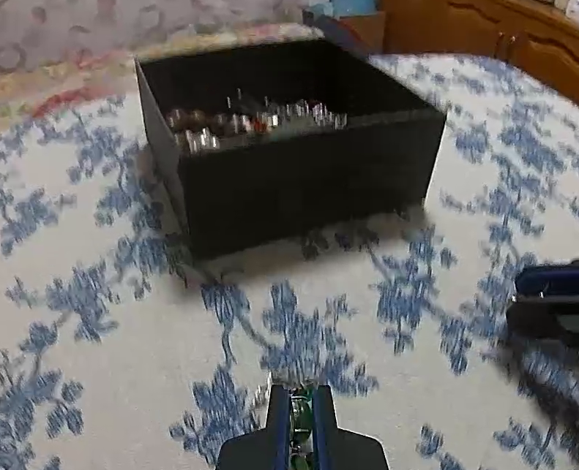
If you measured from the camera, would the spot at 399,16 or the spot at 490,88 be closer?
The spot at 490,88.
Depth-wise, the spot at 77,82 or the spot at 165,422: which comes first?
The spot at 165,422.
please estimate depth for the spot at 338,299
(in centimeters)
~18.6 cm.
